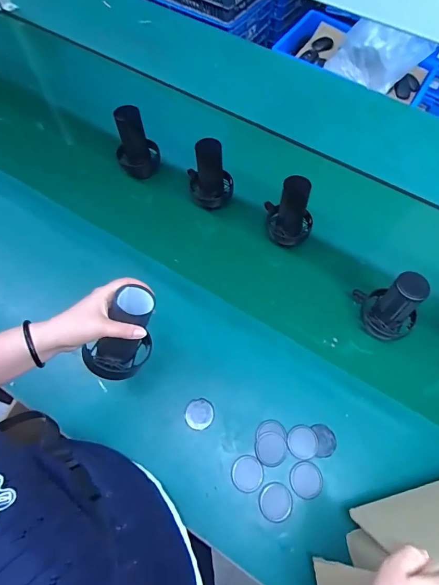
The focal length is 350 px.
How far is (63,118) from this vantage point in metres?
1.008

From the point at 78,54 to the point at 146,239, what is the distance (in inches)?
25.63

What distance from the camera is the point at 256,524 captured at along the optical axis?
22.45 inches

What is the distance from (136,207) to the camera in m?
1.021

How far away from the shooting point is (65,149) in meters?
1.069

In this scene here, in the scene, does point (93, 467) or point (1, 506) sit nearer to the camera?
point (1, 506)

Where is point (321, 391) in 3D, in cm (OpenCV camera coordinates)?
(18.7, 17.9, 64.8)

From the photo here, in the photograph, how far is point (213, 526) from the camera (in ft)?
1.875

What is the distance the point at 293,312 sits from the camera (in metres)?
0.835

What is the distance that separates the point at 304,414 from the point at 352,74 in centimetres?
144.2

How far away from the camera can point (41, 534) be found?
0.235 meters

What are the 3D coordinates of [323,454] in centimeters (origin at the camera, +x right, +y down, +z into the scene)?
(17.7, 27.1, 60.4)

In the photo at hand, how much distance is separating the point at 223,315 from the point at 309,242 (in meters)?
0.289

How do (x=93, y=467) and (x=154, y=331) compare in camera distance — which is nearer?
(x=93, y=467)

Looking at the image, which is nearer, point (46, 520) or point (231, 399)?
point (46, 520)

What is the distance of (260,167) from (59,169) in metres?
0.632

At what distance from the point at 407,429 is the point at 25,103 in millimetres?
1262

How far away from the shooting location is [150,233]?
3.408 feet

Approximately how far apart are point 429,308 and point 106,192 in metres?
0.982

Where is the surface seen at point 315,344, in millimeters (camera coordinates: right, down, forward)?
(191, 100, 690)

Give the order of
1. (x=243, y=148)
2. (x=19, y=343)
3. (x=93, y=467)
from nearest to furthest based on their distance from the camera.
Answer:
(x=93, y=467), (x=19, y=343), (x=243, y=148)

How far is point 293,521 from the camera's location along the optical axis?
567 millimetres

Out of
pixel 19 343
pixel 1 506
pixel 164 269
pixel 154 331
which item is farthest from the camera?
pixel 164 269
